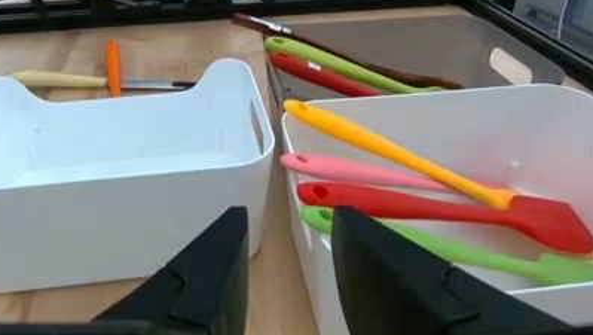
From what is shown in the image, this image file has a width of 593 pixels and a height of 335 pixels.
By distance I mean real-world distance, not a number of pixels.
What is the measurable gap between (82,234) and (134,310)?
0.213 metres

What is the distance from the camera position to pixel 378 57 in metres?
0.437

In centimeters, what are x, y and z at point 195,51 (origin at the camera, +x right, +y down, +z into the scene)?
(-12.4, -14.1, 56.9)

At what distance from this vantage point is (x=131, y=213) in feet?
0.817

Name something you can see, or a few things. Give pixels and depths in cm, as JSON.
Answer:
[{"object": "yellow-orange spatula", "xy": [396, 152], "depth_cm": 29.6}]

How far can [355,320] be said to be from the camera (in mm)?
92

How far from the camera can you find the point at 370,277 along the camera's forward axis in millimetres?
84

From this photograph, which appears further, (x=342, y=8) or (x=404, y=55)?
(x=342, y=8)

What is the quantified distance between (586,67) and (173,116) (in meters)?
0.417

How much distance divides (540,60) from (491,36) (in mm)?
57

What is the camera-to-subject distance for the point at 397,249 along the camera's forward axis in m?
0.084

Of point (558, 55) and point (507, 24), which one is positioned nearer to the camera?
point (558, 55)

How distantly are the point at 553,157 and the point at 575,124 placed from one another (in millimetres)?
27

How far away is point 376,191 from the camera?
241mm

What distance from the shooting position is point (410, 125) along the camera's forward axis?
12.73 inches

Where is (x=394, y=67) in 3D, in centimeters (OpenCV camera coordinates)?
(8.7, -9.0, 44.2)

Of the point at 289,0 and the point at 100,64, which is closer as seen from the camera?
the point at 100,64

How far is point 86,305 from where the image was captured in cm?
26.9
